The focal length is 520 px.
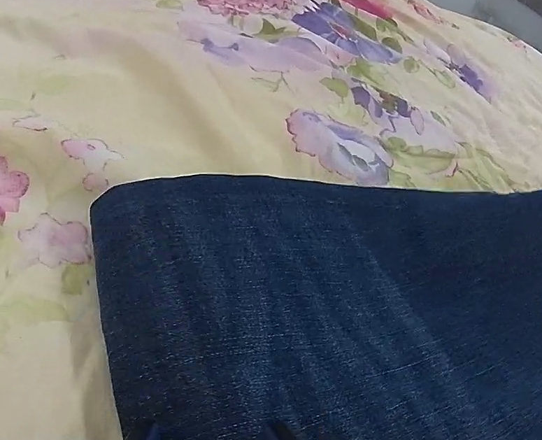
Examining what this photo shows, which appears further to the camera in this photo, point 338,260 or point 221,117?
point 221,117

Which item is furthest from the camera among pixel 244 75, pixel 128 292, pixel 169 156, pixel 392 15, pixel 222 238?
pixel 392 15

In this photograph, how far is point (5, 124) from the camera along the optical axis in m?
0.232

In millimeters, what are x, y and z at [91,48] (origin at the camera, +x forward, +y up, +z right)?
(310, 114, -111)

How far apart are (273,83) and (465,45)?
422mm

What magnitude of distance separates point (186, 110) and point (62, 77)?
75mm

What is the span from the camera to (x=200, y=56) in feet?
1.125

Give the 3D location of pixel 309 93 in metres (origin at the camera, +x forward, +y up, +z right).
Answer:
(0.360, 0.090, 0.028)

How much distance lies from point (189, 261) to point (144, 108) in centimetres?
13.2

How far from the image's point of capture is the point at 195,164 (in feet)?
0.854

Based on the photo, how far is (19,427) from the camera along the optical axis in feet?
0.474

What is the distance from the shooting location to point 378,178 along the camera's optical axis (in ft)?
1.023

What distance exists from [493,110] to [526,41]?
202.2cm

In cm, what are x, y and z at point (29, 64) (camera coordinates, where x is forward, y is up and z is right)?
(27.6, 9.7, -13.9)

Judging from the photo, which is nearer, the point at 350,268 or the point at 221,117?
the point at 350,268

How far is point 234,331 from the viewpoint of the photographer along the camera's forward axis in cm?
16.3

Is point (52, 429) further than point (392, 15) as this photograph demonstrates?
No

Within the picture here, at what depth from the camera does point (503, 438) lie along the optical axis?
6.47 inches

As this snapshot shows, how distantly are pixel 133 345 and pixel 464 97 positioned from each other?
44.2 cm

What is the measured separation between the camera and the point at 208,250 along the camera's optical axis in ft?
0.614

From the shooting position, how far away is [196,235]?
191mm

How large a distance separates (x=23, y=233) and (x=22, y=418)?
81 mm

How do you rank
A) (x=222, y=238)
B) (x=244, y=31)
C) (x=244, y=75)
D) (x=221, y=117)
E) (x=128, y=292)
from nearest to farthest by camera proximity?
(x=128, y=292) < (x=222, y=238) < (x=221, y=117) < (x=244, y=75) < (x=244, y=31)
